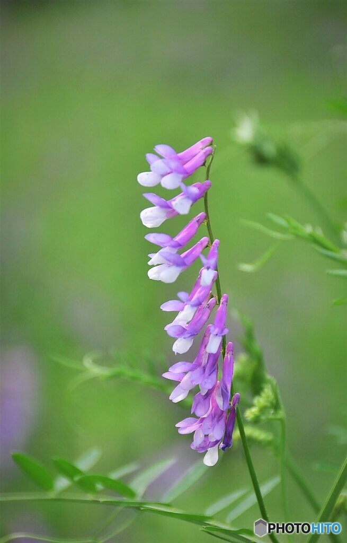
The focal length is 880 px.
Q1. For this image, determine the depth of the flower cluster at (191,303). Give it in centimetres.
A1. about 15.8 centimetres

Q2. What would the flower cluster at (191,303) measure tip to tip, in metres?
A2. about 0.059 metres

